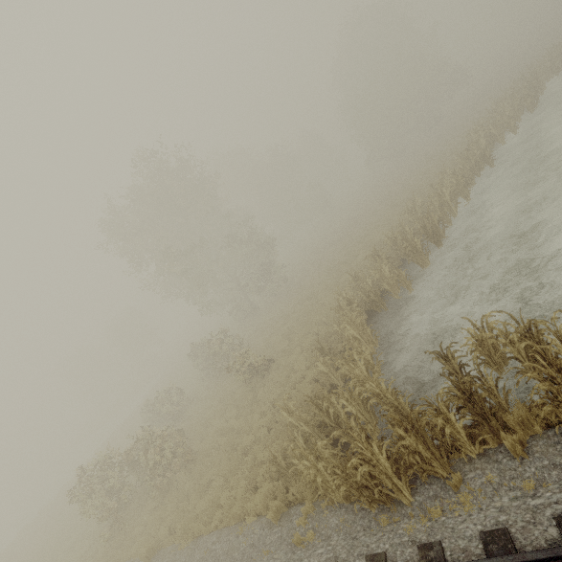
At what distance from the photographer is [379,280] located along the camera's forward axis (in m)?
15.1

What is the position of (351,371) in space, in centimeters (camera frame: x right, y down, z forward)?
(232, 301, 1002)

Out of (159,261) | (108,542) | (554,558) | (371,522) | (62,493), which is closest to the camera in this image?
(554,558)

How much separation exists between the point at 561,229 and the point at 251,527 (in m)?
13.5

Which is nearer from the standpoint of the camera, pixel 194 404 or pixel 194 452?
pixel 194 452

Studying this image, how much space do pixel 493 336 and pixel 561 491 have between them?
3.19 metres

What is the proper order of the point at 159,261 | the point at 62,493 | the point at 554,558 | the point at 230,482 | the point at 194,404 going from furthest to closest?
1. the point at 62,493
2. the point at 159,261
3. the point at 194,404
4. the point at 230,482
5. the point at 554,558

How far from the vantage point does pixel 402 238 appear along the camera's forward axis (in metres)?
15.8

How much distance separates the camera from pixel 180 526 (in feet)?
34.8

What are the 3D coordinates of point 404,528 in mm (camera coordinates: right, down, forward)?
(2231, 4501, 5433)

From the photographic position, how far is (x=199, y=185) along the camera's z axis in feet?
87.0

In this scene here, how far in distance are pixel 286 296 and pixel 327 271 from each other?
16.5 feet

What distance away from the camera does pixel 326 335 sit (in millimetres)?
15006

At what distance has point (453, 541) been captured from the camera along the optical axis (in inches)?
190

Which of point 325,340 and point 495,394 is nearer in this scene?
point 495,394

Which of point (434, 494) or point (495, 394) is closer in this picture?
point (434, 494)

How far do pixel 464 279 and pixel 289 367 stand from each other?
8599 millimetres
